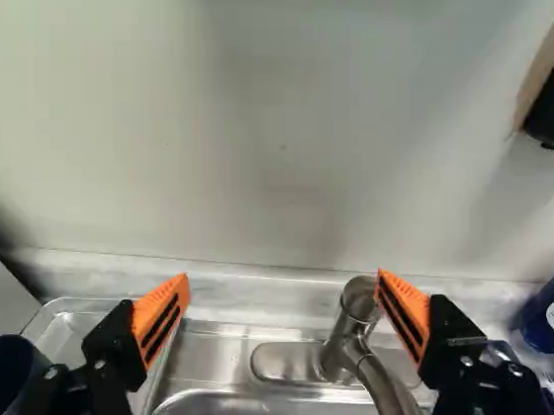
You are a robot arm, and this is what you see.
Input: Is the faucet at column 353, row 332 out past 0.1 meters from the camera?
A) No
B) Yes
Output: B
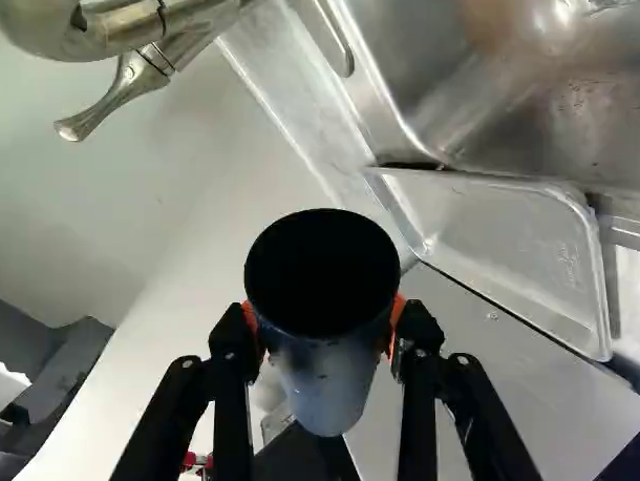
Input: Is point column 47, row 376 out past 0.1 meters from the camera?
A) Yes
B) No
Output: A
